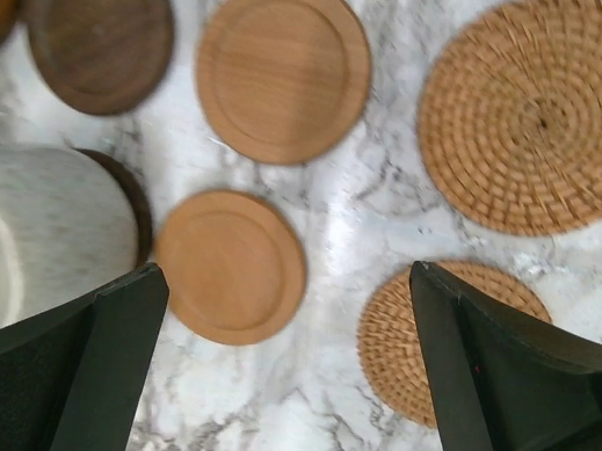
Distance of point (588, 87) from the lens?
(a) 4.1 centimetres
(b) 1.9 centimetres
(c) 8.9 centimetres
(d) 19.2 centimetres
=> d
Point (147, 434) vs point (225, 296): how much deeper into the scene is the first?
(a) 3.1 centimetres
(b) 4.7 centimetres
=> b
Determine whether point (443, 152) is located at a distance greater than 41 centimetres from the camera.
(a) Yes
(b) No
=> b
